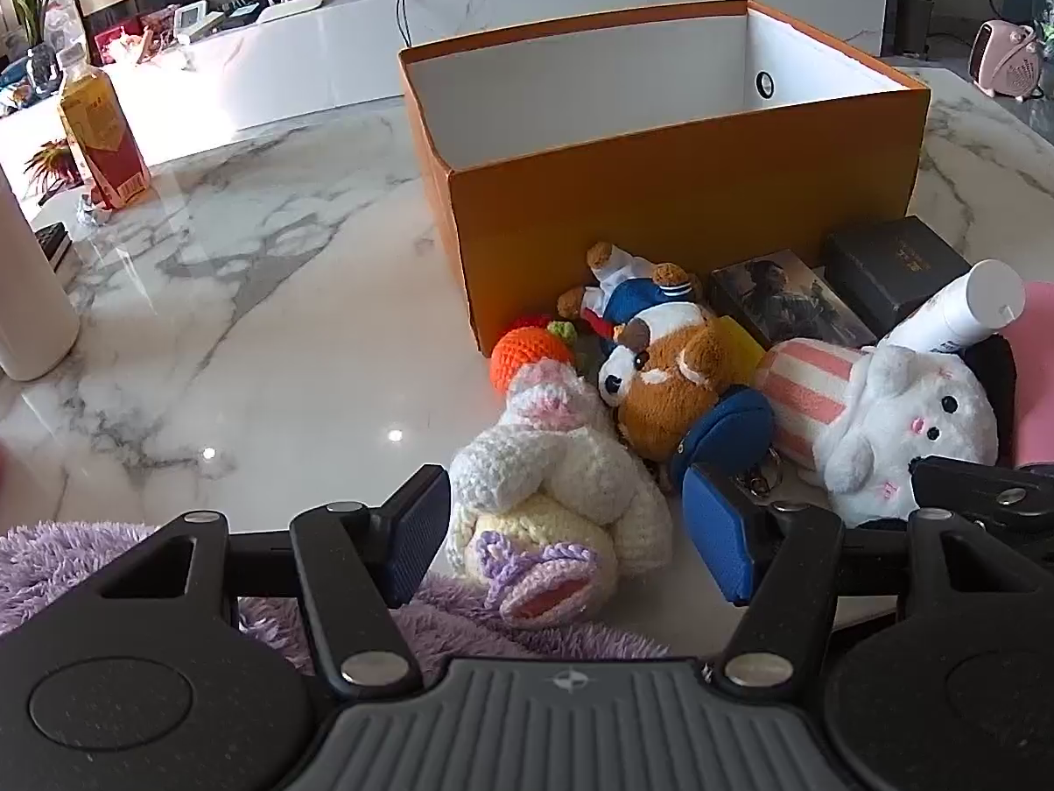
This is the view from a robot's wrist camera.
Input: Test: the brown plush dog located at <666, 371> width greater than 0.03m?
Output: yes
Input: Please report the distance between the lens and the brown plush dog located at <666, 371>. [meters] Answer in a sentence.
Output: The distance from the camera to the brown plush dog located at <666, 371> comes out to 0.246m.
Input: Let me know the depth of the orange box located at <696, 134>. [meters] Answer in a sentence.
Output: From where the picture was taken, the orange box located at <696, 134> is about 0.311m away.
